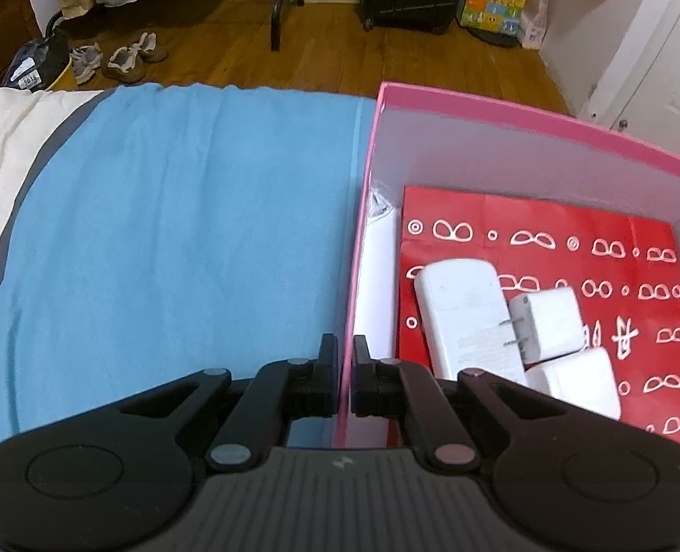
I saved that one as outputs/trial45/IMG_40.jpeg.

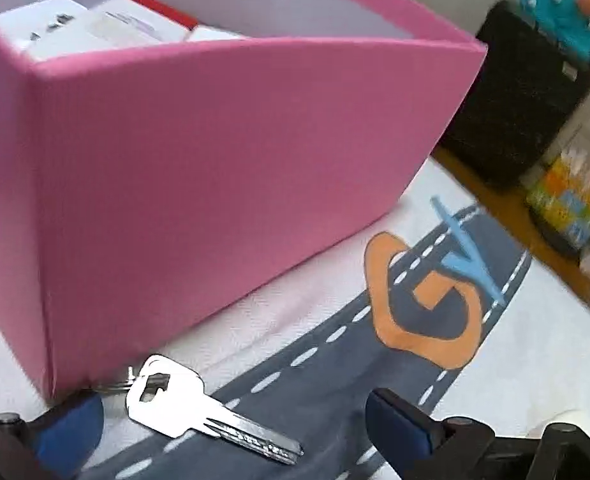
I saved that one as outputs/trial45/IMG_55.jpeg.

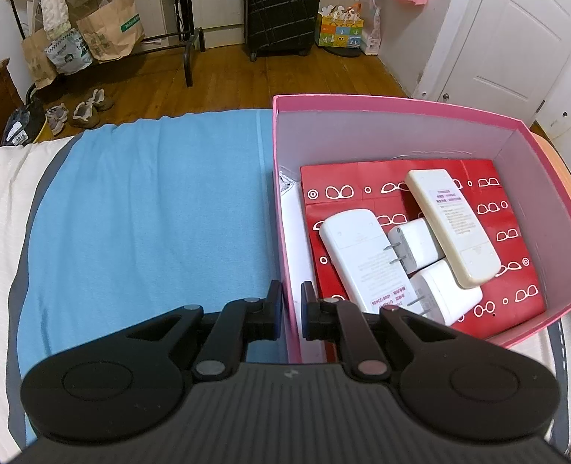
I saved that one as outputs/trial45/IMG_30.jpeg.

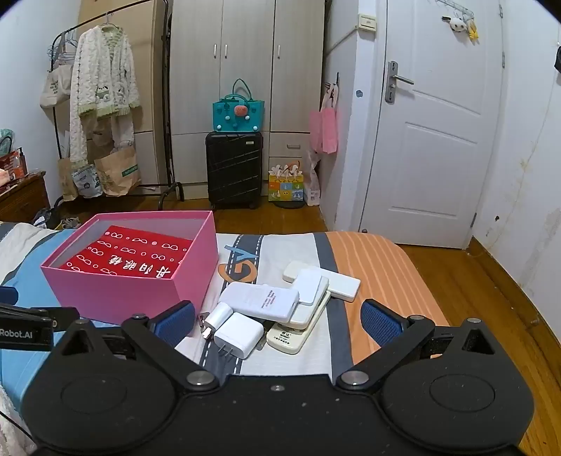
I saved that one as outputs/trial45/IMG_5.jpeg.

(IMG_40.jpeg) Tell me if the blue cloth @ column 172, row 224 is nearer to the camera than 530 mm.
Yes
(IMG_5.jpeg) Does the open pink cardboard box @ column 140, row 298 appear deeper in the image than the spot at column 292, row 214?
No
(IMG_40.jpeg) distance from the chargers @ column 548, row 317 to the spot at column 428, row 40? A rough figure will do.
A straight line from the chargers @ column 548, row 317 to the spot at column 428, row 40 would be 1342 mm long.
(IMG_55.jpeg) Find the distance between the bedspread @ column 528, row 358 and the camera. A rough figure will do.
The bedspread @ column 528, row 358 appears at a camera distance of 235 mm.
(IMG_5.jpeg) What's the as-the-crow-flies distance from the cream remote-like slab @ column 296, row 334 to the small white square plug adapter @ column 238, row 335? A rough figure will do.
Going straight from the cream remote-like slab @ column 296, row 334 to the small white square plug adapter @ column 238, row 335 covers 81 mm.
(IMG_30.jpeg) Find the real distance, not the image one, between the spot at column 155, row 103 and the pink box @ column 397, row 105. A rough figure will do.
Taking depth into account, the spot at column 155, row 103 and the pink box @ column 397, row 105 are 1137 mm apart.
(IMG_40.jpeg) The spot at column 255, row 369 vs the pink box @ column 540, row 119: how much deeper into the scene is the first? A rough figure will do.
From the camera, the spot at column 255, row 369 is more distant than the pink box @ column 540, row 119 by 39 mm.
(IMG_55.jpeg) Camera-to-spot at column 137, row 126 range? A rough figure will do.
The spot at column 137, row 126 is at a depth of 82 mm.
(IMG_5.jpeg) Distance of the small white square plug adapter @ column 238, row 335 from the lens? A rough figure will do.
The image puts the small white square plug adapter @ column 238, row 335 at a depth of 341 mm.
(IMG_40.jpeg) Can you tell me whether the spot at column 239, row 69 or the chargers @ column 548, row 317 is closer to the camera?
When the spot at column 239, row 69 and the chargers @ column 548, row 317 are compared by distance to the camera, the closer is the chargers @ column 548, row 317.
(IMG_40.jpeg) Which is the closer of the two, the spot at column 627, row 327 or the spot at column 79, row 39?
In the comparison between the spot at column 627, row 327 and the spot at column 79, row 39, the closer to the camera is the spot at column 627, row 327.
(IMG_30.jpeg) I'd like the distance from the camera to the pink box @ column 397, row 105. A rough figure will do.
The pink box @ column 397, row 105 is at a depth of 204 mm.
